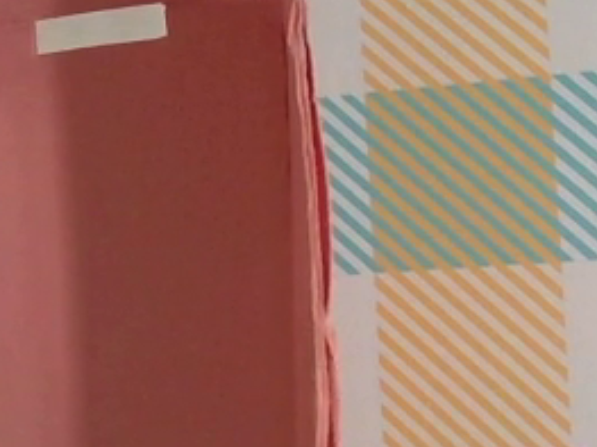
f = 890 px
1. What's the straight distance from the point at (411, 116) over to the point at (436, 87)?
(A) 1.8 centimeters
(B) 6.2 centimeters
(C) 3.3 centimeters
A
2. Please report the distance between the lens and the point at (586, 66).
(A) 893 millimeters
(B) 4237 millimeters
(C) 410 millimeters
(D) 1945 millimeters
C
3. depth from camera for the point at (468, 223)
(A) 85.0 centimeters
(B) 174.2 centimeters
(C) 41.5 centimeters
C
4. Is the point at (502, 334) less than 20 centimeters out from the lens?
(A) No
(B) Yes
A
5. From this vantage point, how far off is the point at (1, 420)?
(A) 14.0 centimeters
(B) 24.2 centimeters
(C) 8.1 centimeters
A
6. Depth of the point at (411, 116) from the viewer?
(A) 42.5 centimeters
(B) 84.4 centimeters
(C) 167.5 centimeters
A
